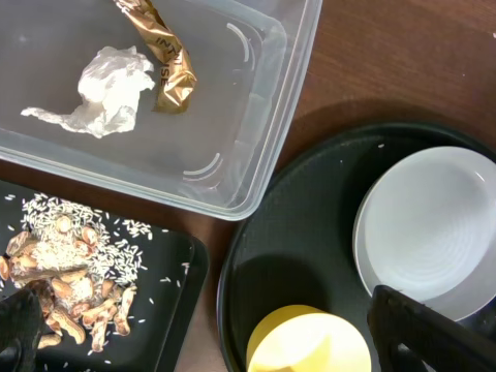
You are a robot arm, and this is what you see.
is the white tissue at pixel (115,79) left of the jaws
Answer:
yep
is the black tray at pixel (288,267) left of the jaws
Answer:
nope
is the brown-gold wrapper at pixel (179,81) left of the jaws
Answer:
yep
In the wrist image, what vertical offset does the white tissue at pixel (115,79) have from the end effector's pointing axis (centimetres)? Reply in plain English.
Answer:
Estimate: 3.3 centimeters up.
